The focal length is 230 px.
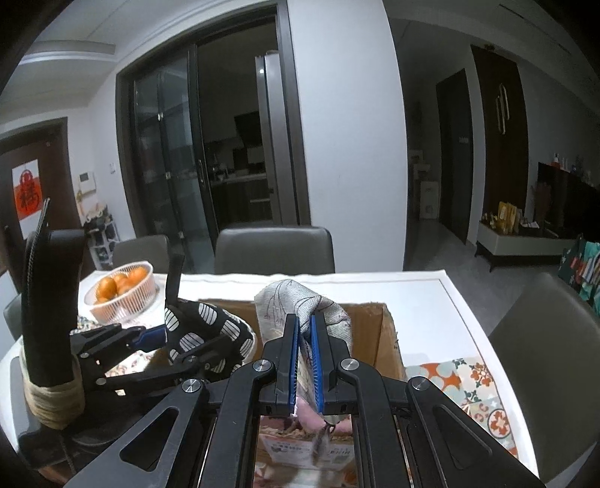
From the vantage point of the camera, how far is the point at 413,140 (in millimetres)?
2959

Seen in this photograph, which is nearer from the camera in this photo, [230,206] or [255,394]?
[255,394]

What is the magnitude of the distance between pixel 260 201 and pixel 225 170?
91.5 centimetres

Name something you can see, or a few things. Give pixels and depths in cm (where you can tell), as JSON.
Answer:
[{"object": "black mitt", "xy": [206, 334], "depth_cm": 15.4}, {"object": "box", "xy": [386, 337]}]

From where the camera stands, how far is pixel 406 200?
122.4 centimetres

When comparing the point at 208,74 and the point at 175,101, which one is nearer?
the point at 175,101

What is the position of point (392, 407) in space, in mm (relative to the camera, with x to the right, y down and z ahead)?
(30, 50, 62)

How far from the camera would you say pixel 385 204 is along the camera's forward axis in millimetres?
1257

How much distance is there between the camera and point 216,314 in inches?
6.55

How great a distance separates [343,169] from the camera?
120.8 centimetres

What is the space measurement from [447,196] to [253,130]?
2989mm

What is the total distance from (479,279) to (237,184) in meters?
3.300

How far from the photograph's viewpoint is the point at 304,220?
141.0 centimetres

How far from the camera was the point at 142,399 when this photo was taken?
3.21 inches

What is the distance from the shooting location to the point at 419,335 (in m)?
0.360

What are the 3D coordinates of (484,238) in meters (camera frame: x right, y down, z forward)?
(1.748, -0.194, 1.722)

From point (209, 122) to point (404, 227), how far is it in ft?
10.989

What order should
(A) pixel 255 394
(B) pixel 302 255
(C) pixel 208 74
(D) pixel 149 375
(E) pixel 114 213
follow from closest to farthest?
(A) pixel 255 394, (D) pixel 149 375, (B) pixel 302 255, (E) pixel 114 213, (C) pixel 208 74
